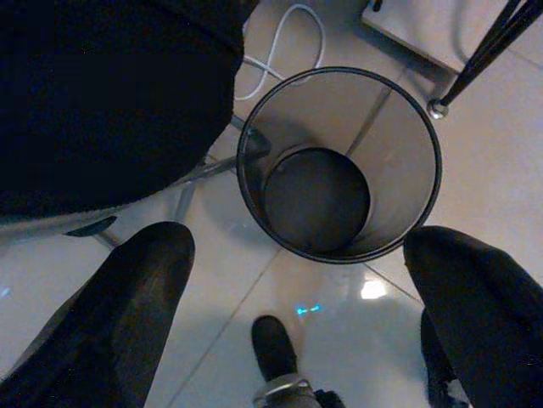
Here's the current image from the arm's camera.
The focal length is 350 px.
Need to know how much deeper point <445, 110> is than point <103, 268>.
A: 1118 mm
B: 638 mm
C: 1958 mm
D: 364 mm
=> B: 638 mm
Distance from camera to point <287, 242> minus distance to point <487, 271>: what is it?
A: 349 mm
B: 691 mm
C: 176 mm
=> A: 349 mm
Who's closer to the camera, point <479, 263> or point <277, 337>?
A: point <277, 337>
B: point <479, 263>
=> B: point <479, 263>
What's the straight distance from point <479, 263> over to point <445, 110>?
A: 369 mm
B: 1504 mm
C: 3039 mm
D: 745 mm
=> D: 745 mm
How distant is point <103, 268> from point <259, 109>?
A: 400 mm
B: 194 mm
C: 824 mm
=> A: 400 mm
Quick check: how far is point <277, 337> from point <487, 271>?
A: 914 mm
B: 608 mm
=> B: 608 mm
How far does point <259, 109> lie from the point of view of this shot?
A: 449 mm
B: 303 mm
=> A: 449 mm
